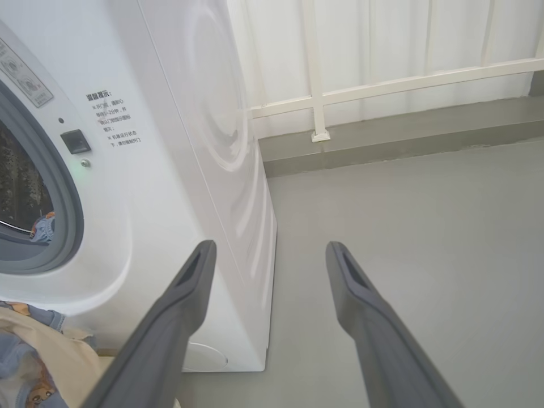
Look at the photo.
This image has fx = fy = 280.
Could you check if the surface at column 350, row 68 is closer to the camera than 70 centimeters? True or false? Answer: false
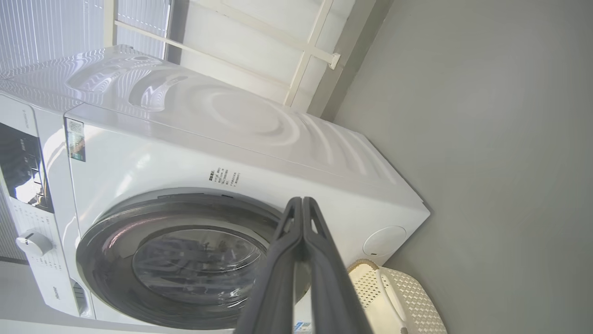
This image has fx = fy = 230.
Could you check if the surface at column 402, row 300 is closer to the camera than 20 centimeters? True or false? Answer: false
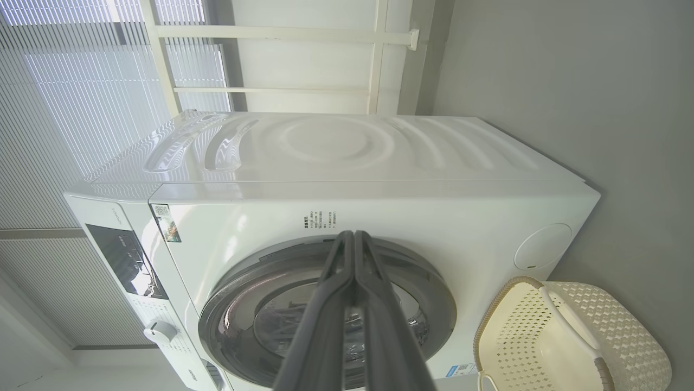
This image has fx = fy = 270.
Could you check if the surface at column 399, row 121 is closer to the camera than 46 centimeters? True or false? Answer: false
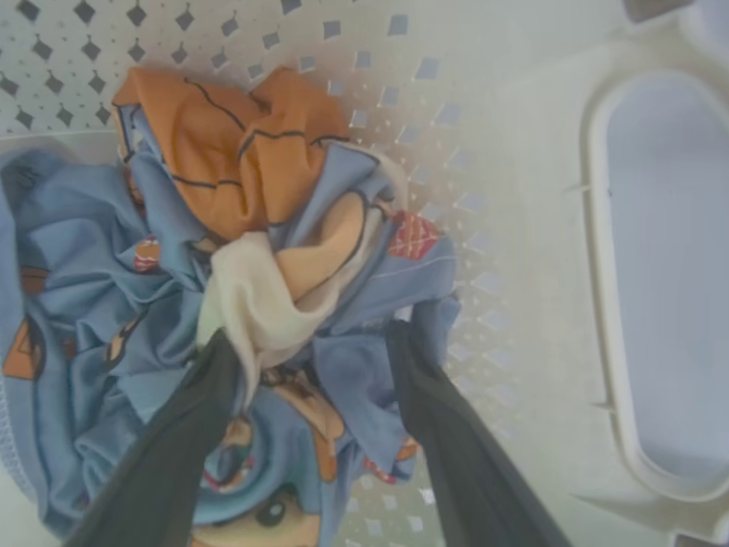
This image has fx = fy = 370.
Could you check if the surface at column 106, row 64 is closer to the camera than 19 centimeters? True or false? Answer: true
